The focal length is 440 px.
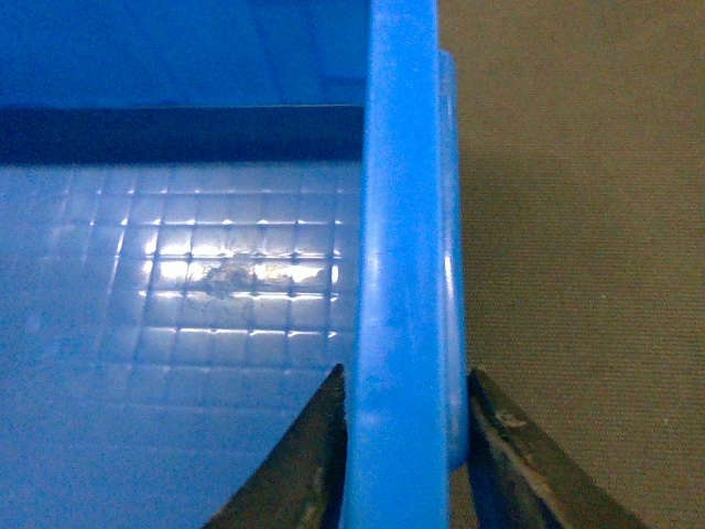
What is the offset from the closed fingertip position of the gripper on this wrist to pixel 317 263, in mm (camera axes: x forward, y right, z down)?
(147, -33, -28)

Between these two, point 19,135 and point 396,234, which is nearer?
point 396,234

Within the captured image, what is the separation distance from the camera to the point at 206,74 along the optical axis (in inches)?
10.11

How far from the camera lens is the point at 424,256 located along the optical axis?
7.6 centimetres

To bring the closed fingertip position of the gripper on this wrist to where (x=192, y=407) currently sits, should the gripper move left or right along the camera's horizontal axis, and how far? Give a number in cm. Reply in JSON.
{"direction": "left", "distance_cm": 9.5}

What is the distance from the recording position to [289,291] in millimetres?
244

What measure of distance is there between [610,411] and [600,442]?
0.63 inches

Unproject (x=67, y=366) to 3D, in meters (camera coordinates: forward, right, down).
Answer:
(0.238, -0.158, 0.050)

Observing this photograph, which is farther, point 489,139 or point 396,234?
point 489,139

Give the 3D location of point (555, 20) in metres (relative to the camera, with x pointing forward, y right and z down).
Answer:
(0.318, 0.141, -0.183)

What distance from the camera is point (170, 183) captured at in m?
0.272

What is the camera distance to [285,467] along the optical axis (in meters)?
0.066

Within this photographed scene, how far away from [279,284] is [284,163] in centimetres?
7.8

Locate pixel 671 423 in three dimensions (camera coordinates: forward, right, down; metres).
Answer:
(0.212, 0.150, 0.072)

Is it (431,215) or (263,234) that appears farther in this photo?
(263,234)

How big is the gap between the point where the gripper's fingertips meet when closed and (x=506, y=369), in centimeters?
14.4

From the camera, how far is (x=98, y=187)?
0.275 meters

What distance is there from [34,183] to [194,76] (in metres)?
0.125

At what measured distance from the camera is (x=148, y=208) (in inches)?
10.54

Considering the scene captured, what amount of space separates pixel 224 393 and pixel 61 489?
0.090 meters

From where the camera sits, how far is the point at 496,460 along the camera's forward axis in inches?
2.91

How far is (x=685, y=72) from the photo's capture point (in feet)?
0.957

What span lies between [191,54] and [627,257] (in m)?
0.266

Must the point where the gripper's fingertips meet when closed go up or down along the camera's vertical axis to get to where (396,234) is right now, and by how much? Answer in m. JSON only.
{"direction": "up", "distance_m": 0.030}

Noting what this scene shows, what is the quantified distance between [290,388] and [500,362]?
10.9 cm
